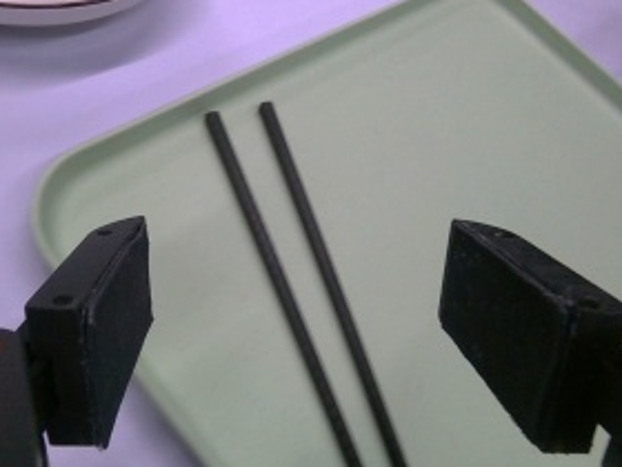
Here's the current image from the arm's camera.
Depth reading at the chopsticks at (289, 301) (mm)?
Roughly 190mm.
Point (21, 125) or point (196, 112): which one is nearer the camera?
I'd say point (21, 125).
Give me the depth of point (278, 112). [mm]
238mm from the camera.
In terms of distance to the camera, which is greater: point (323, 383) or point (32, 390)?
It's point (323, 383).
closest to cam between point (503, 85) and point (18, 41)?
Closer: point (18, 41)
